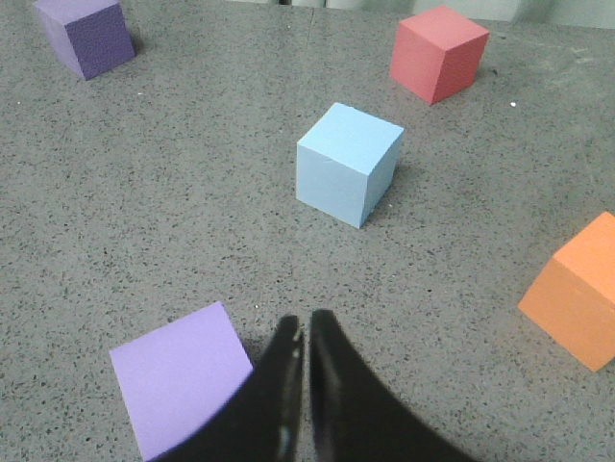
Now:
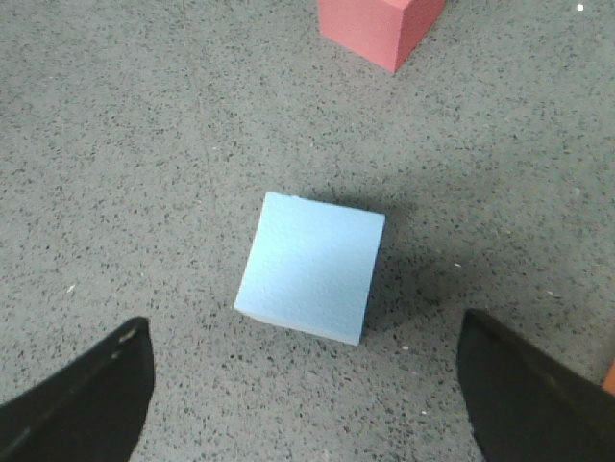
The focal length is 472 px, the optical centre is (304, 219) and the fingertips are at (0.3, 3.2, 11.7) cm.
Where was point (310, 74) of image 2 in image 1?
[376, 92]
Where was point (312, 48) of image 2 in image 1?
[381, 81]
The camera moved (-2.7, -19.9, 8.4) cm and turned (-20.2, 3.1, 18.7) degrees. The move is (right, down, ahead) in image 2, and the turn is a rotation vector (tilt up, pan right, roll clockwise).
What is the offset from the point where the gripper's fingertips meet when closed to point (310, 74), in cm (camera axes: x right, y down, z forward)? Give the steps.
In image 1: (376, 92)
Lens distortion: small
Without the rotation = (376, 92) rotated by (20.2, -3.1, -18.7) degrees = (278, -127)
Disparity in y = -127 − 74 = -201 px
Pixels from centre = -127 − 219 = -346 px
Depth = (focal length × move down − pixels from centre × move ahead) ÷ disparity = (472 × (-19.9) − (-346) × 8.4) ÷ (-201) = (-9392.8 − (-2906.4)) ÷ (-201) = -6486.4 ÷ (-201) = 32.3 cm
Right of the camera = (x − centre x) × depth ÷ focal length = (310 − 304) × 32.3 ÷ 472 = 0.4 cm
Down from the camera = (y − centre y) × depth ÷ focal length = (74 − 219) × 32.3 ÷ 472 = -9.9 cm
Offset = (right, down, depth) − fingertips = (0.4, -9.9, 32.3) − (0.3, 3.2, 11.7) = (0.1, -13.1, 20.6) cm
Would the fingertips close on that exact spot? no
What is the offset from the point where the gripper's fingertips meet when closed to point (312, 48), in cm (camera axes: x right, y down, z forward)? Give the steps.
In image 1: (381, 81)
Lens distortion: small
Without the rotation = (381, 81) rotated by (20.2, -3.1, -18.7) degrees = (280, -144)
Disparity in y = -144 − 48 = -192 px
Pixels from centre = -144 − 219 = -363 px
Depth = (focal length × move down − pixels from centre × move ahead) ÷ disparity = (472 × (-19.9) − (-363) × 8.4) ÷ (-192) = (-9392.8 − (-3049.2)) ÷ (-192) = -6343.6 ÷ (-192) = 33.0 cm
Right of the camera = (x − centre x) × depth ÷ focal length = (312 − 304) × 33.0 ÷ 472 = 0.6 cm
Down from the camera = (y − centre y) × depth ÷ focal length = (48 − 219) × 33.0 ÷ 472 = -12.0 cm
Offset = (right, down, depth) − fingertips = (0.6, -12.0, 33.0) − (0.3, 3.2, 11.7) = (0.3, -15.2, 21.3) cm
Would the fingertips close on that exact spot? no
